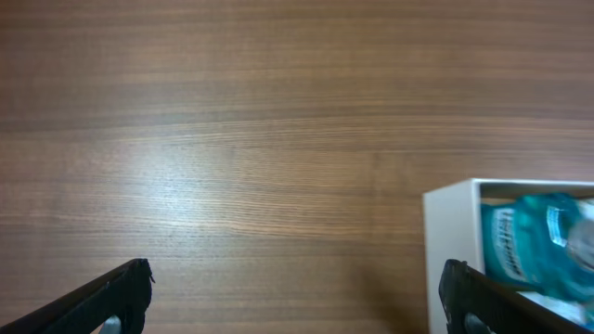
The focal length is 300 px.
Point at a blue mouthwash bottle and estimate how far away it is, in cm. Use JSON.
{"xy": [536, 230], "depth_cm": 20.9}
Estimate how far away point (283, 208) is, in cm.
34.1
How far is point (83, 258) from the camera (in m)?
0.332
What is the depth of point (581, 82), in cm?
36.8
